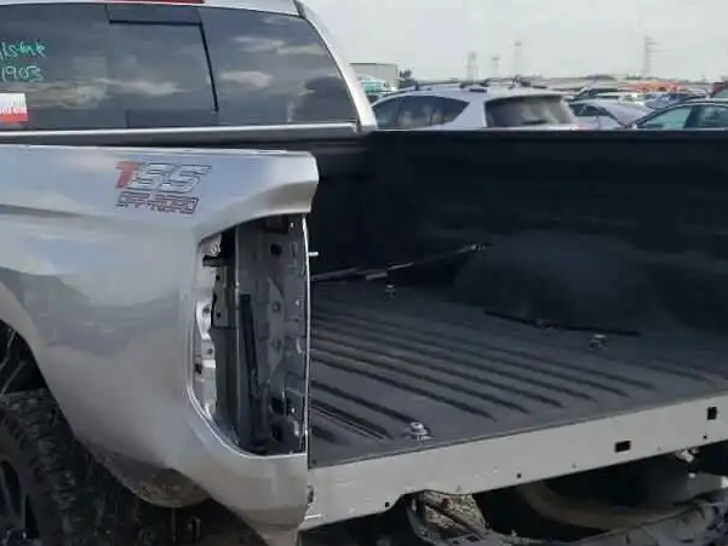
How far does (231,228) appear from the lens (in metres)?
2.50

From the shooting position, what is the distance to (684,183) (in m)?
3.85

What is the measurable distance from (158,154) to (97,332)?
0.44 meters

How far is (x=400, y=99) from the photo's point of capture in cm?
1596

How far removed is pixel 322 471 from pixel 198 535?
759mm

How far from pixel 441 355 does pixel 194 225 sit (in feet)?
4.90

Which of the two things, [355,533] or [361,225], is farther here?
[361,225]

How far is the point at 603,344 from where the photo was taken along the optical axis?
155 inches

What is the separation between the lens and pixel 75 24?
14.6 ft

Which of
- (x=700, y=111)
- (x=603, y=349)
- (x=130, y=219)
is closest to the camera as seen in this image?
(x=130, y=219)

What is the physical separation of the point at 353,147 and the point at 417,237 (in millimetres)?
474

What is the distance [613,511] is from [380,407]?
94cm

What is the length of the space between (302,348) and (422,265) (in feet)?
8.06

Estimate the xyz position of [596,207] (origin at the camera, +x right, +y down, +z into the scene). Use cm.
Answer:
(78, -22, 414)

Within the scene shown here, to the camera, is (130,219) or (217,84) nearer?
(130,219)

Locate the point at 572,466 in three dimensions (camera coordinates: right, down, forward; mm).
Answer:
(520, 486, 3059)

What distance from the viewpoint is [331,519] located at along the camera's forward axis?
2612 mm

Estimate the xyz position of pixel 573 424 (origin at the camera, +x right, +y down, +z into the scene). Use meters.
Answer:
(0.52, 0.38, 3.05)

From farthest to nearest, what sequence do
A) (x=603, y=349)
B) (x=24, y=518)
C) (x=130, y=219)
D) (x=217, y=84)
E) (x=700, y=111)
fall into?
(x=700, y=111)
(x=217, y=84)
(x=603, y=349)
(x=24, y=518)
(x=130, y=219)

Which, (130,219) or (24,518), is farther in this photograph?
(24,518)

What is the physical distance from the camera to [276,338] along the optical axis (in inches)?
100

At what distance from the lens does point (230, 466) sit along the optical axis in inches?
98.1

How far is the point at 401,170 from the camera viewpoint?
16.5 feet
